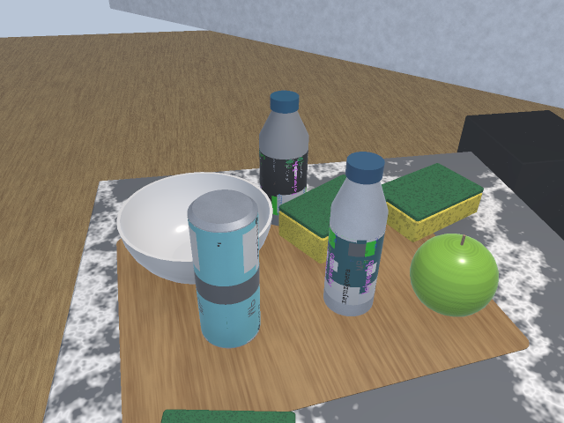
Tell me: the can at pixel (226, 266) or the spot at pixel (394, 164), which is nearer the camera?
can at pixel (226, 266)
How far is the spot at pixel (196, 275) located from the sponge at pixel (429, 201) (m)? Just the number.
0.29
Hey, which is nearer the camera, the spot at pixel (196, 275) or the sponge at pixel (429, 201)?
spot at pixel (196, 275)
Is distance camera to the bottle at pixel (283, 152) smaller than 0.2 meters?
no
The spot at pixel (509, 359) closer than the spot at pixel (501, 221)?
yes
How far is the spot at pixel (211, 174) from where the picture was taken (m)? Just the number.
0.54
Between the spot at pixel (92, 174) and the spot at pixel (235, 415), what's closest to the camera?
spot at pixel (235, 415)
